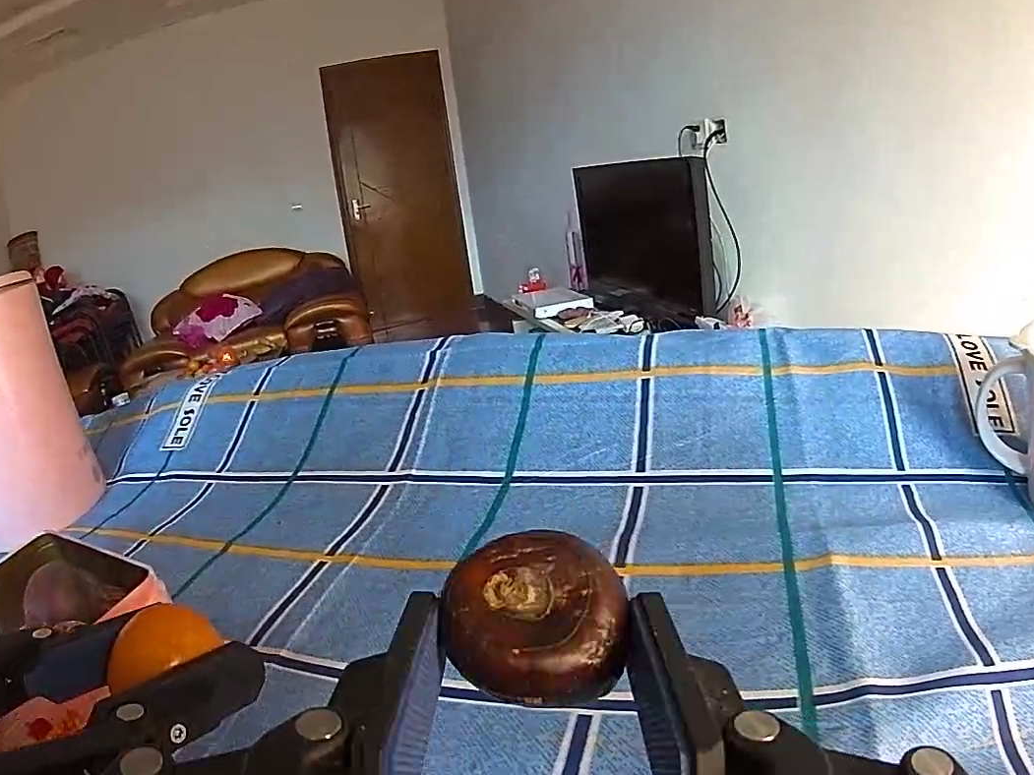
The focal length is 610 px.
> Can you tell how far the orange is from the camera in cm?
Depth: 13.2 cm.
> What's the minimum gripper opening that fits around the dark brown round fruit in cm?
I'd estimate 3.5 cm.
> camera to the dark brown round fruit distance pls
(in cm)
10.8 cm.
